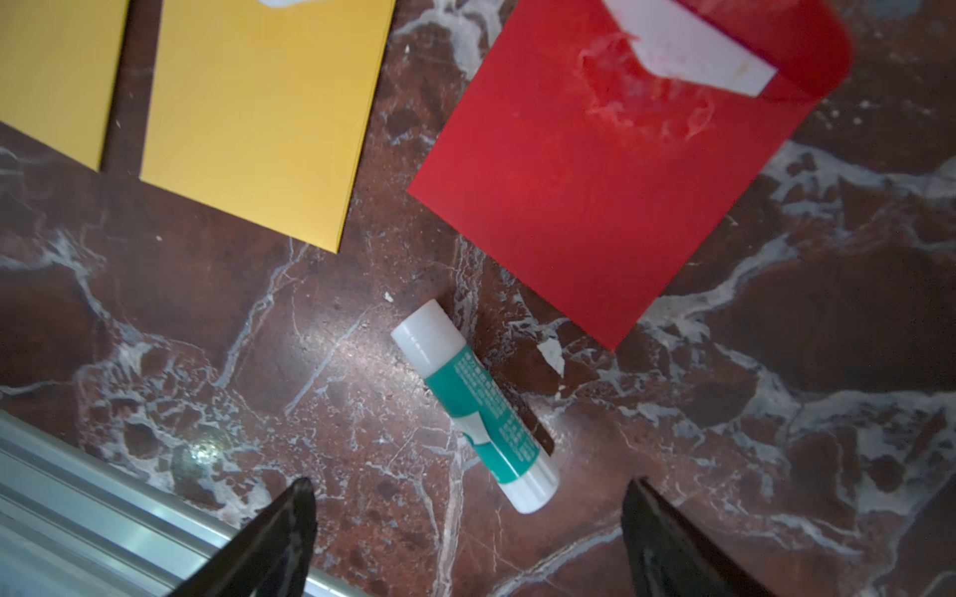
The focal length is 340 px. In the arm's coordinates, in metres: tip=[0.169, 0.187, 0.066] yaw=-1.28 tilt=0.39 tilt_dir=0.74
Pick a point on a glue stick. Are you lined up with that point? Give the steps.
Glue stick: pixel (473, 408)
Going straight down, the gripper lands at: (485, 426)
Gap right in the image: about -0.004 m
Gap up in the image: about 0.007 m
Image right, in the arm's axes = (cos(yaw), sin(yaw)) = (cos(-1.28), sin(-1.28)) = (0.287, -0.958)
Image up, in the arm's axes = (-sin(yaw), cos(yaw)) = (0.958, 0.287)
Move = gap right * image right + gap up * image up = -0.004 * (0.287, -0.958) + 0.007 * (0.958, 0.287) = (0.006, 0.006) m
New position = tip + move = (0.169, 0.187) + (0.006, 0.006) = (0.175, 0.193) m
Length of the move = sqrt(0.006^2 + 0.006^2) = 0.008 m
Lined up (within 0.02 m)? 0.008 < 0.02, so yes
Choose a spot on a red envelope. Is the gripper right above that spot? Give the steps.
Red envelope: pixel (595, 170)
Going straight down, the gripper lands at: (485, 426)
Gap right in the image: about 0.041 m
Gap up in the image: about 0.094 m
Image right, in the arm's axes = (cos(yaw), sin(yaw)) = (cos(-1.28), sin(-1.28)) = (0.287, -0.958)
Image up, in the arm's axes = (-sin(yaw), cos(yaw)) = (0.958, 0.287)
Move = gap right * image right + gap up * image up = 0.041 * (0.287, -0.958) + 0.094 * (0.958, 0.287) = (0.102, -0.012) m
New position = tip + move = (0.169, 0.187) + (0.102, -0.012) = (0.271, 0.175) m
Length of the move = sqrt(0.102^2 + (-0.012)^2) = 0.103 m
Lined up (within 0.02 m)? 0.103 >= 0.02, so no
